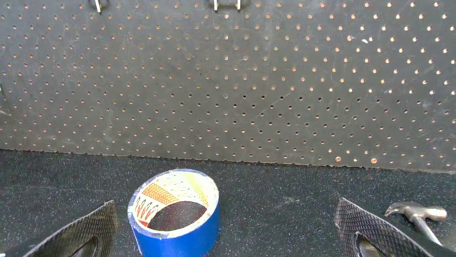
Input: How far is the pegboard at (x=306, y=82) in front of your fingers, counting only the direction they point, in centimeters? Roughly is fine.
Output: About 23 cm.
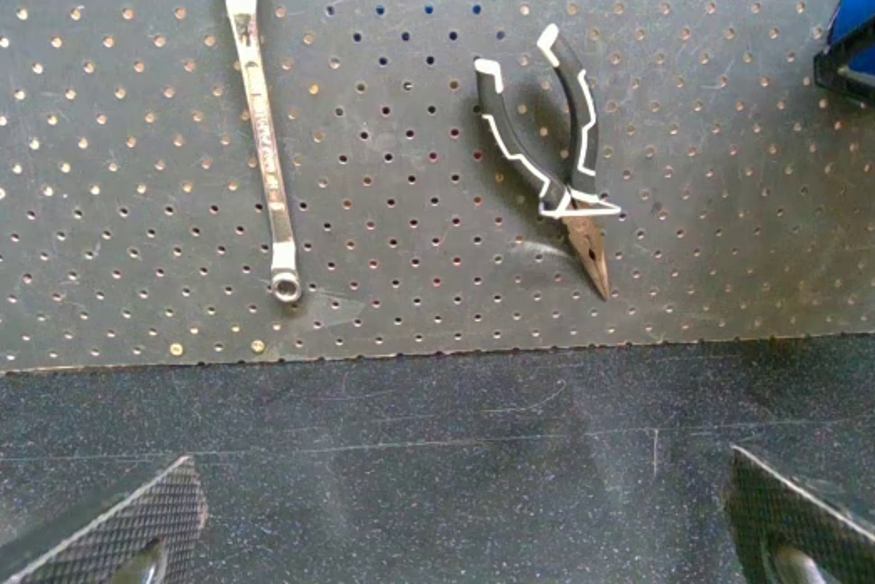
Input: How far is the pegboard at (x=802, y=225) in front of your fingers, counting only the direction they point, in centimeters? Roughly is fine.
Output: About 27 cm.
